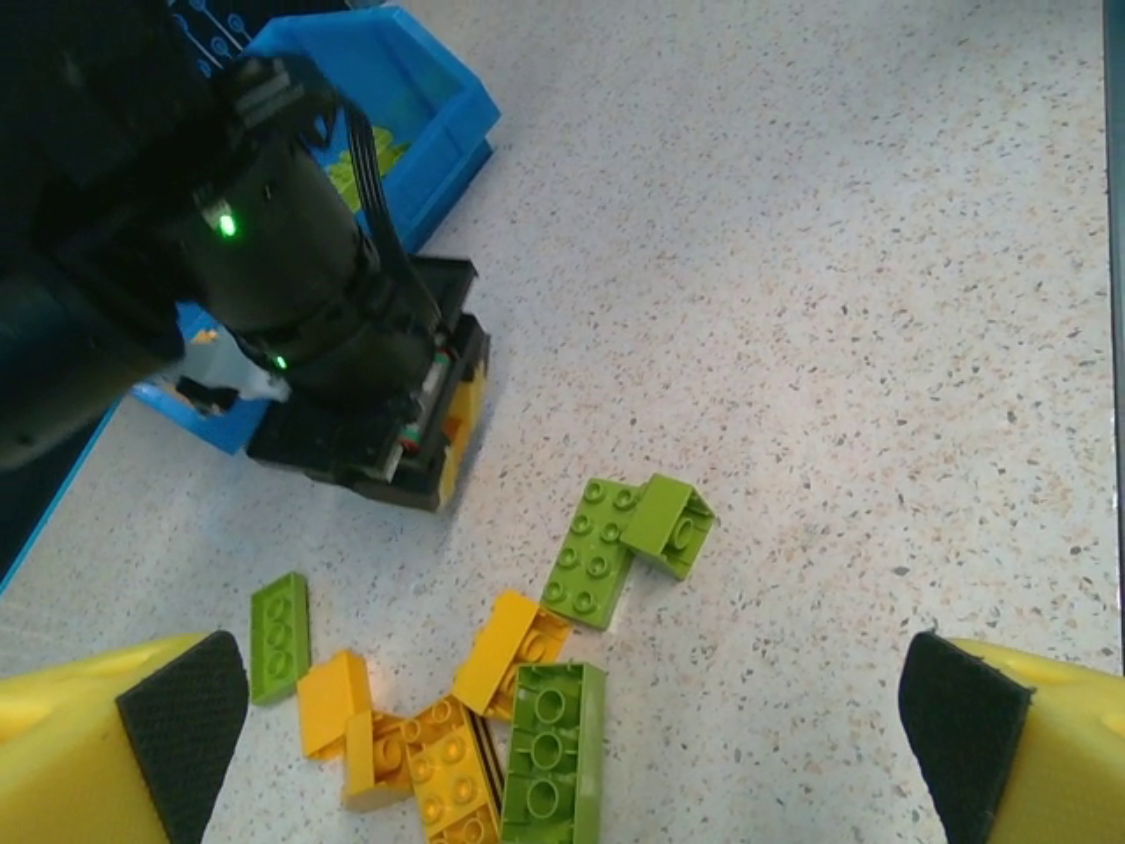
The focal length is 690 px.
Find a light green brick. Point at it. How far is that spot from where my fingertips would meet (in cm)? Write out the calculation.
Where the fingertips would meet: at (571, 672), depth ≈ 9.3 cm
Light green brick: at (551, 756), depth ≈ 26.0 cm
Forward = object depth − fingertip depth = 26.0 − 9.3 = 16.7 cm
Right of the fingertips ≈ -0.6 cm
Down from the fingertips ≈ 9.4 cm
Straight-line distance = √(forward² + right² + down²) = √(16.7² + (-0.6)² + 9.4²) = 19.2 cm
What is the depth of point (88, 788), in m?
0.07
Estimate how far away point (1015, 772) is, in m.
0.07
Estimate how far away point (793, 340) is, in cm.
31.8
